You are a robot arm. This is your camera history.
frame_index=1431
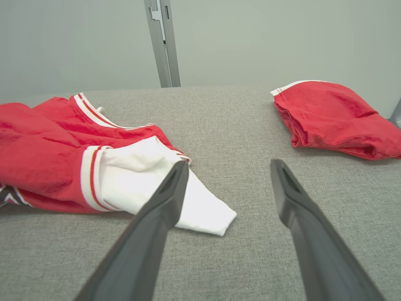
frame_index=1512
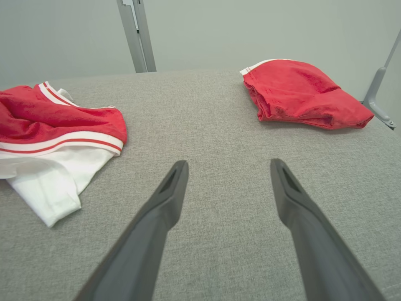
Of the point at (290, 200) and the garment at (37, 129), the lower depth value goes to the point at (290, 200).
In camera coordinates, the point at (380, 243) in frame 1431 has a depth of 17 cm.
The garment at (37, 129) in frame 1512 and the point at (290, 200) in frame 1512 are 27 cm apart.
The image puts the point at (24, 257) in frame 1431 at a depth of 18 cm.
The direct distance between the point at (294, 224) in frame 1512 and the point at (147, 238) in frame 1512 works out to 5 cm.
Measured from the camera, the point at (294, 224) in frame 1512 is 8 cm away.
